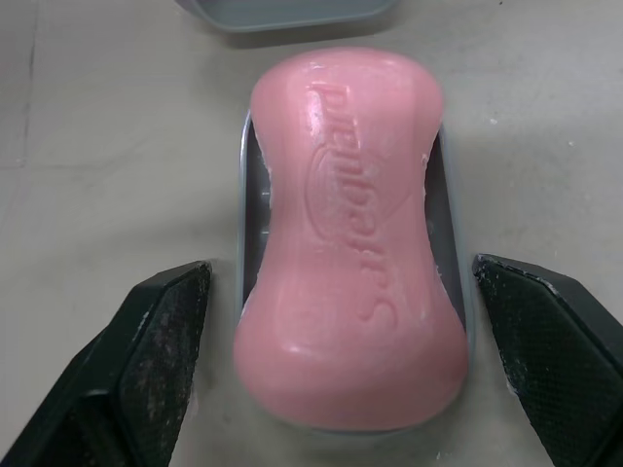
Operator: Give the depth of pixel (163, 56) relative to the camera. Reply in plain English.
Robot: Approximately 0.136 metres.
Operator: What's the range from the camera to the pink soap bar seen at (352, 283)? Reply in plain English.
Robot: Somewhere near 0.075 metres.
Operator: Which has the larger depth value, pixel (119, 340) or pixel (121, 188)? Reply in plain English.
Robot: I think pixel (121, 188).
Operator: Between pixel (537, 51) and the pink soap bar seen at (352, 283), what's the distance? Reply in plain English.
Robot: They're about 0.113 metres apart.
Operator: camera to pixel (192, 298) distance pls
Reply in plain English.
Robot: It's roughly 0.085 metres from the lens.
Operator: Work out how far pixel (537, 51) is from the camera's viewpoint. Reply in plain English.
Robot: Maybe 0.129 metres.
